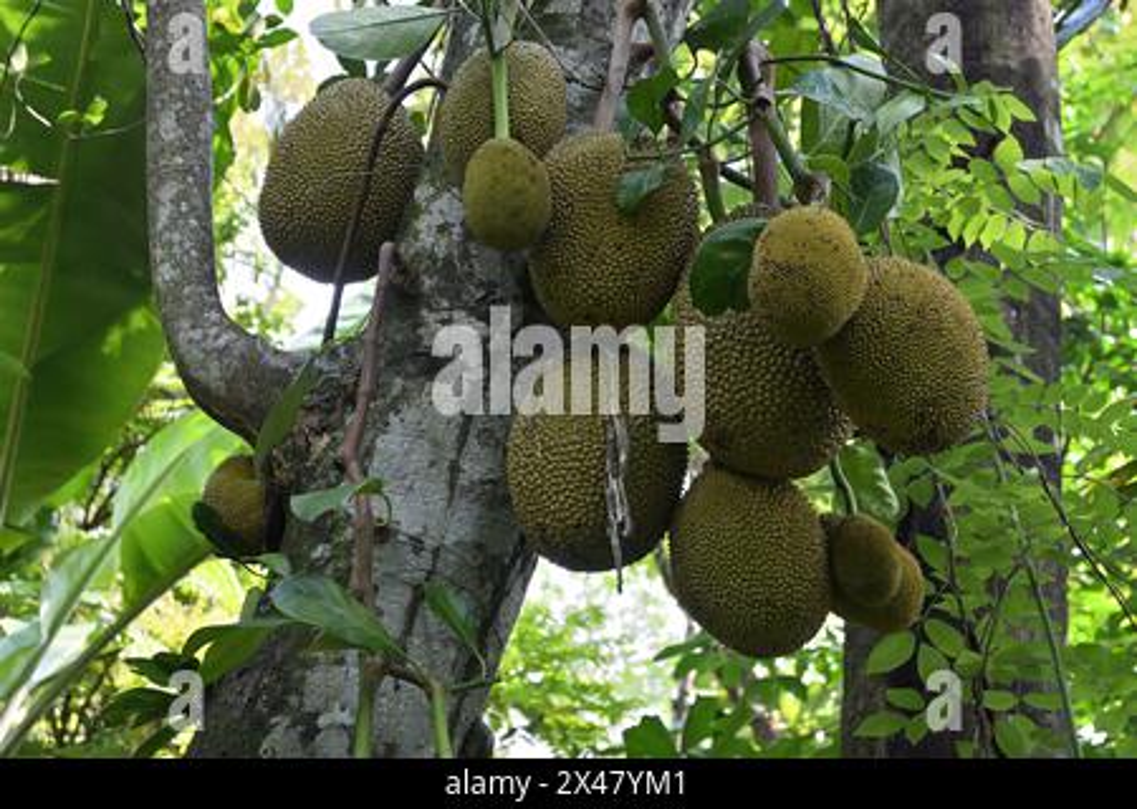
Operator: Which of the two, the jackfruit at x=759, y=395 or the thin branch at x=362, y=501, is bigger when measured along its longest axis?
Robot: thin branch
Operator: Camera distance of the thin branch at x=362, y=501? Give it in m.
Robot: 3.30
